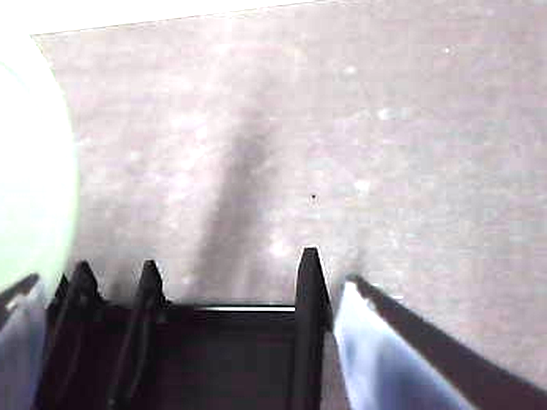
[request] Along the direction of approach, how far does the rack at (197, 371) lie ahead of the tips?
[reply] Approximately 0.288 m.
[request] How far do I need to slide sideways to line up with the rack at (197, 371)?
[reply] 0.004 m to the right or so.
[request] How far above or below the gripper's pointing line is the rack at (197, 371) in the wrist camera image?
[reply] Estimate: 0.244 m down.
